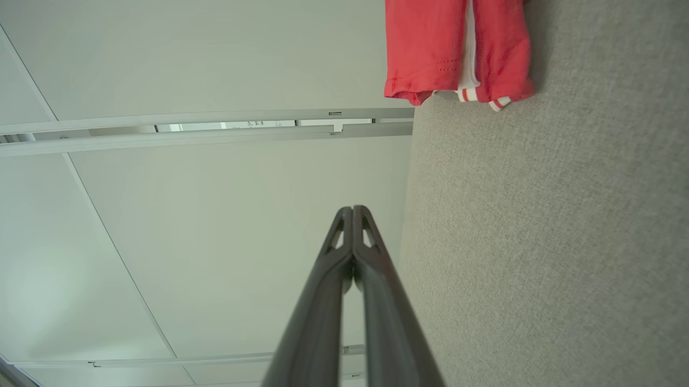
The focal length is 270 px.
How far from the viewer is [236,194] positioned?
784 mm

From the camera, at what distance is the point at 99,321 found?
0.960 metres

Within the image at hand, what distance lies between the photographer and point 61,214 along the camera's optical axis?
0.758 metres

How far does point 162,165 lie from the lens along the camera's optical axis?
0.725 meters

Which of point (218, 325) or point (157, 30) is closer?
point (157, 30)

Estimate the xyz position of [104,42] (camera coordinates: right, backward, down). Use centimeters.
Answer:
(-56.3, -59.6, -35.7)

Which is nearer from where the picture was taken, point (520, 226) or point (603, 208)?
point (603, 208)

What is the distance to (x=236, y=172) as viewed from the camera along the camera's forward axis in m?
0.753

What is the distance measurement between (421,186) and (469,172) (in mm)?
136

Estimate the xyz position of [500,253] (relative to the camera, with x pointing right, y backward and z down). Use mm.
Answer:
(122, -201, 47)

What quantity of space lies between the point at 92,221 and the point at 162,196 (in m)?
0.243

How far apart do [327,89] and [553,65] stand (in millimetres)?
611

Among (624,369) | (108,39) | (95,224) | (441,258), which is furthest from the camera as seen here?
(95,224)

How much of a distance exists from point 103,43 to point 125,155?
0.276 meters

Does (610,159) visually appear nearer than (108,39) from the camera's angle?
Yes

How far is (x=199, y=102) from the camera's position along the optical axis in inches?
26.52

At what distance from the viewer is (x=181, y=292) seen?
3.062 ft

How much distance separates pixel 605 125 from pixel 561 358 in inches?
5.32

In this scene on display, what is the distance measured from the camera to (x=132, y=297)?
92.0cm

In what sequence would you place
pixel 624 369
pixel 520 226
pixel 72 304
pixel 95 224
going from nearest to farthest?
pixel 624 369 → pixel 520 226 → pixel 95 224 → pixel 72 304

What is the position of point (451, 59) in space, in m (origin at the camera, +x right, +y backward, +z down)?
(0.070, -0.167, -0.085)

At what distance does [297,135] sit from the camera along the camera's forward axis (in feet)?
2.386

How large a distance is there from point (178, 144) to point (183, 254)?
15.01 inches
